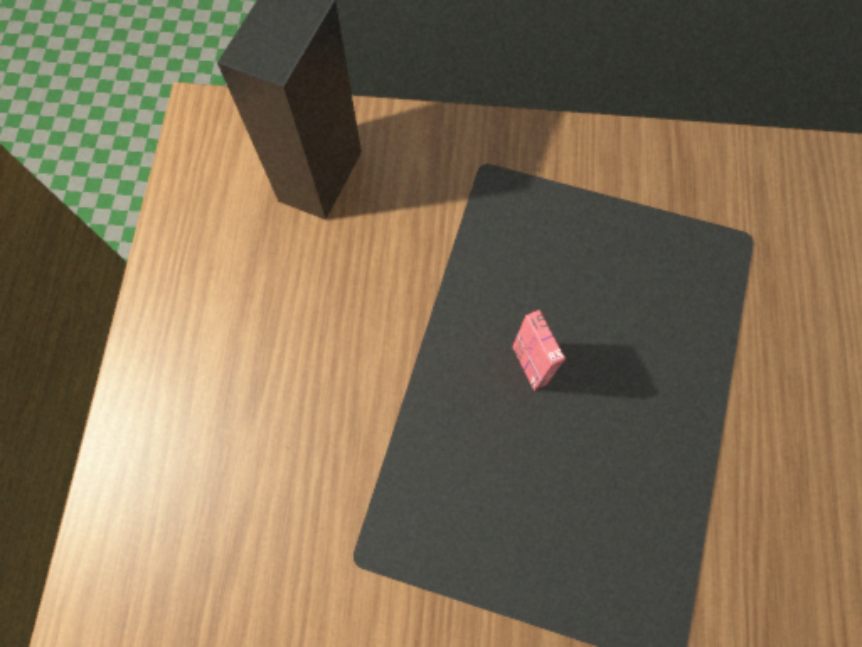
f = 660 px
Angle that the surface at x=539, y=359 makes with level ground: 89°
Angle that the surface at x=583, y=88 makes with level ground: 90°
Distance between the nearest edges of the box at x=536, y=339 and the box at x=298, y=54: 16.2 centimetres
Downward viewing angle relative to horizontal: 71°
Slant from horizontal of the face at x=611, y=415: 0°
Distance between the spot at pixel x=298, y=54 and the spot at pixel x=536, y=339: 20.2 centimetres
